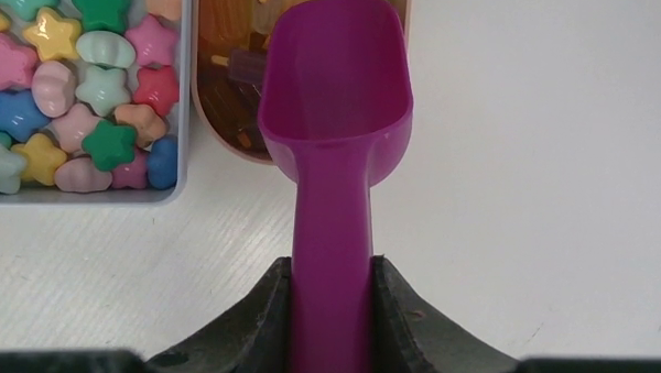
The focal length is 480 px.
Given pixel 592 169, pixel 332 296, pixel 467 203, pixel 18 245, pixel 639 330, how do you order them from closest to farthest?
pixel 332 296, pixel 18 245, pixel 467 203, pixel 592 169, pixel 639 330

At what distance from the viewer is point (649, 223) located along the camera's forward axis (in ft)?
1.191

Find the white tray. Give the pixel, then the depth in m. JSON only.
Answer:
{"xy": [35, 197], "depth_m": 0.200}

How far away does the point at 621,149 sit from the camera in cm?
34.2

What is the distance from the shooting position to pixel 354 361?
10.8 cm

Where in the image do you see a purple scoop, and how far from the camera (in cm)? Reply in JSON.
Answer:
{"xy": [338, 74], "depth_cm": 17.9}

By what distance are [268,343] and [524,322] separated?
0.315m

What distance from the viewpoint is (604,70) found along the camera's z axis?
0.325m

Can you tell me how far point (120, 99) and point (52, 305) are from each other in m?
0.116

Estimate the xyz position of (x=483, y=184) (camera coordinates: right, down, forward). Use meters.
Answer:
(0.101, -0.001, 0.314)

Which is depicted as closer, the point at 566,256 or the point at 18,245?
the point at 18,245

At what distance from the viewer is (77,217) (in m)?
0.246

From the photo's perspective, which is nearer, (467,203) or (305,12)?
(305,12)

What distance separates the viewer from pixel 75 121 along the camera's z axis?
0.225 m

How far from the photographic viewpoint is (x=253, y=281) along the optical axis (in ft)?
0.920

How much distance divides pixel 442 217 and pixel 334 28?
0.539 ft

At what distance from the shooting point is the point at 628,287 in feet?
1.212

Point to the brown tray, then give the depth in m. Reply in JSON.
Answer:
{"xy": [214, 129], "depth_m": 0.218}

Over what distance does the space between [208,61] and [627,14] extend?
281mm

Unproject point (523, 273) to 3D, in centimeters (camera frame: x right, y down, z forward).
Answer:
(14.0, 6.3, 33.7)
